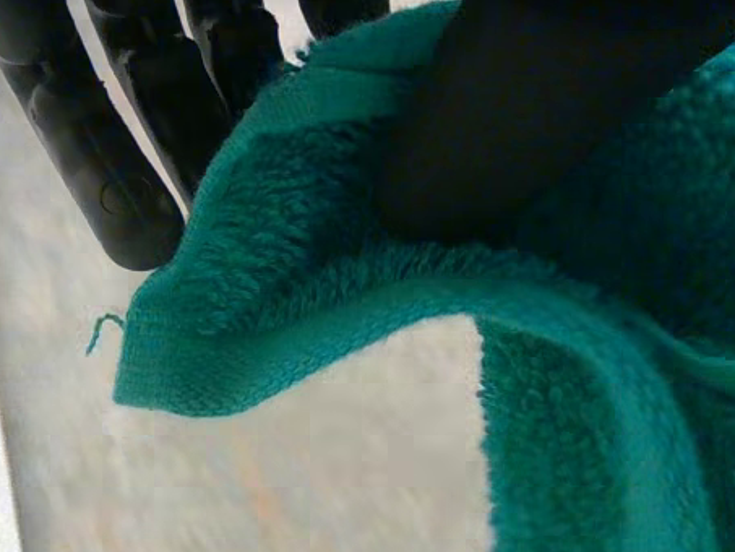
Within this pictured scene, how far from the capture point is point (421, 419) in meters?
0.549

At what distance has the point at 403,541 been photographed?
21.17 inches

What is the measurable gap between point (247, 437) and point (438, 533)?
180 mm

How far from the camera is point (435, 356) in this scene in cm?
55.5

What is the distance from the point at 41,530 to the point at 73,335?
0.174 meters

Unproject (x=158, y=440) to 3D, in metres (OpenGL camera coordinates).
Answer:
(-0.189, -0.149, -0.564)

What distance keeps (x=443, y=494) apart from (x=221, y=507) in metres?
0.192

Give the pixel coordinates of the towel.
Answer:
(636, 349)

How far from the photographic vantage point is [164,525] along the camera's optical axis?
0.551 metres

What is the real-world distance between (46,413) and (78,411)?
1.29 inches

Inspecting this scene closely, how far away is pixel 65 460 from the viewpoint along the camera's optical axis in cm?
56.2

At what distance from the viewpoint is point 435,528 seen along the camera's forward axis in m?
0.540

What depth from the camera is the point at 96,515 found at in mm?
548

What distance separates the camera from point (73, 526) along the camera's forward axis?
546 mm

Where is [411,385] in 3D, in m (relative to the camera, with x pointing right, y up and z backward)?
(0.036, -0.094, -0.553)
